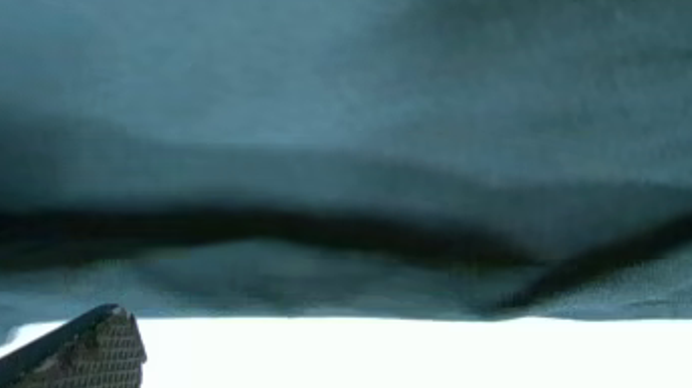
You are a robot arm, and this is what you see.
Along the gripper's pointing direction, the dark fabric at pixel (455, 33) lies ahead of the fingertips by 11.5 cm.
